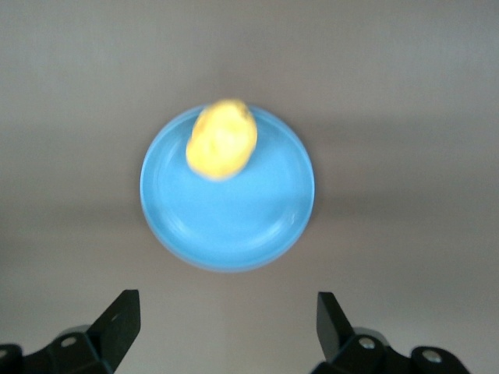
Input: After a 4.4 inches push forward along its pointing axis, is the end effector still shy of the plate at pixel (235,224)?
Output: yes
